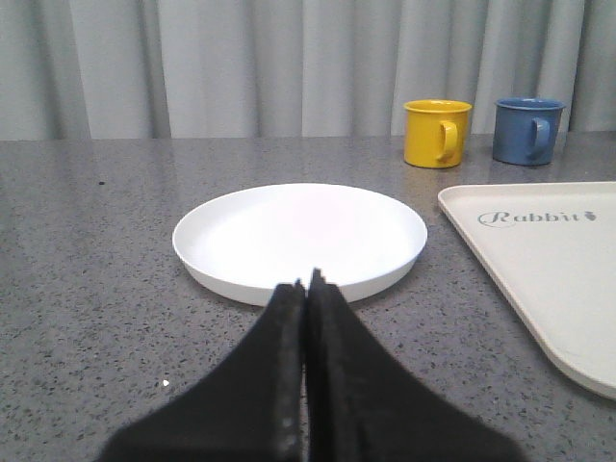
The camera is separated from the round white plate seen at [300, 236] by 15.1 in.
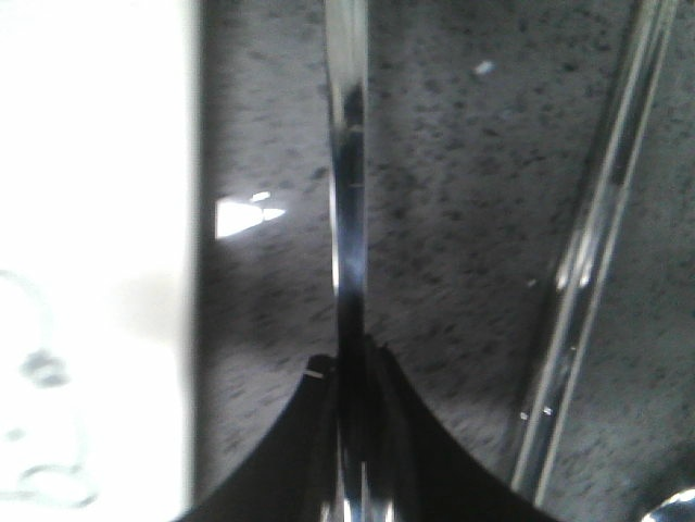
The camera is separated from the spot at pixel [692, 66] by 4.9 in.
